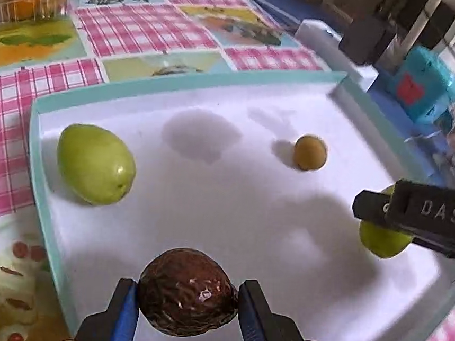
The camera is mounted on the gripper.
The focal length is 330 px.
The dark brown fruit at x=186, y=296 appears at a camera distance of 0.107 m.
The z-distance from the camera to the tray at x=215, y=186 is 0.210 m.
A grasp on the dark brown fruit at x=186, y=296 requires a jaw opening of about 0.033 m.
